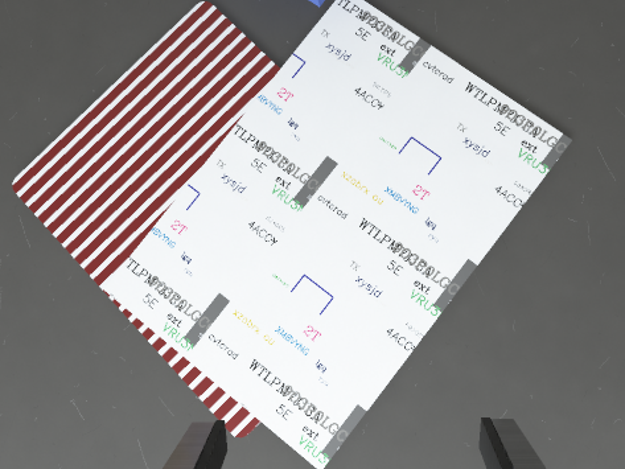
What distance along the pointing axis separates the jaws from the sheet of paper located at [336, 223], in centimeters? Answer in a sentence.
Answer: The approach depth from the fingertips to the sheet of paper located at [336, 223] is about 25.6 cm.
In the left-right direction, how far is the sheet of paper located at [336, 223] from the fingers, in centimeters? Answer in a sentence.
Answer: The lateral shift required before the jaws line up with the sheet of paper located at [336, 223] is 1.2 cm to the left.
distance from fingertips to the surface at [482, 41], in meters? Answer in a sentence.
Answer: The separation between the fingertips and the surface at [482, 41] measures 0.350 m.
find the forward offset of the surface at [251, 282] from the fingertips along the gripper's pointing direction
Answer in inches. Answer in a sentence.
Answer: In the pointing direction, the distance still to close between the jaws and the surface at [251, 282] is 9.6 in.
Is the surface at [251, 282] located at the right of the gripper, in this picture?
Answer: No
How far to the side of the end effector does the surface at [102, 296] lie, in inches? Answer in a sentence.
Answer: The lateral offset of the surface at [102, 296] from the gripper fingertips is 7.4 in to the left.
